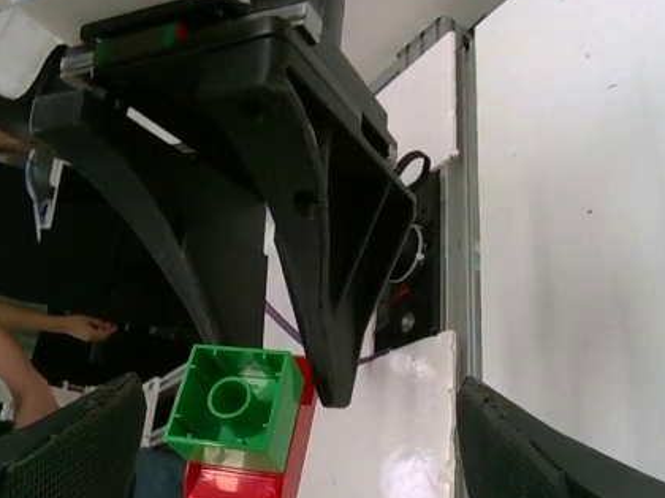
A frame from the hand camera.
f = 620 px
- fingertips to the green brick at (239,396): 0.041 m
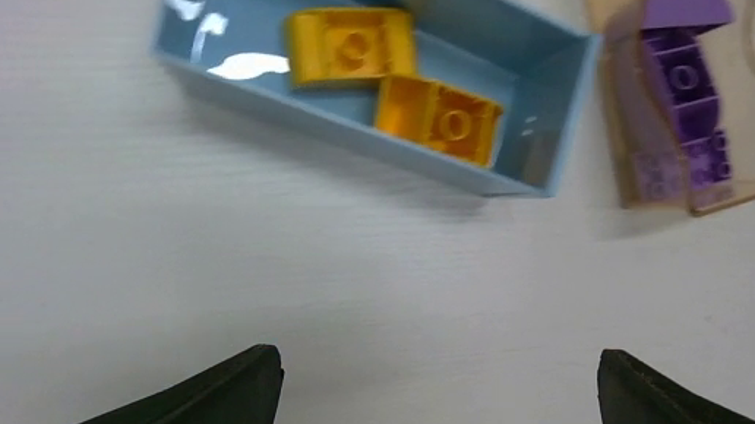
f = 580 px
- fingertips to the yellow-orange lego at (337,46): 0.189 m
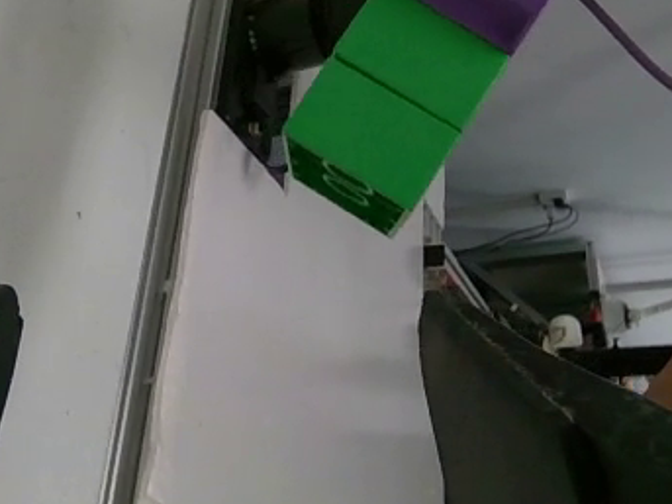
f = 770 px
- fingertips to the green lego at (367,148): 0.045 m
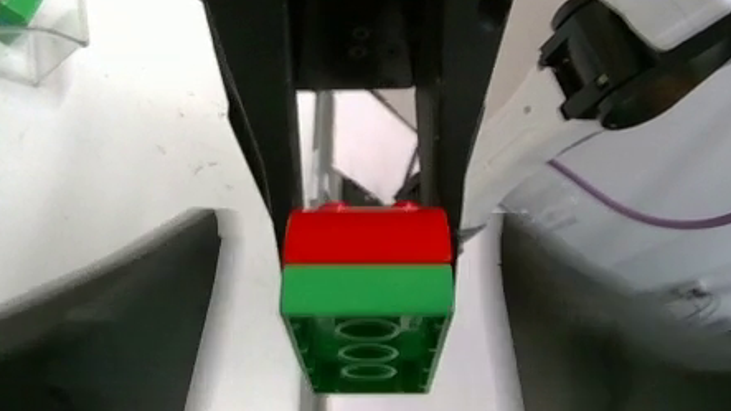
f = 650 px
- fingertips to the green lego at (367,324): 0.030 m
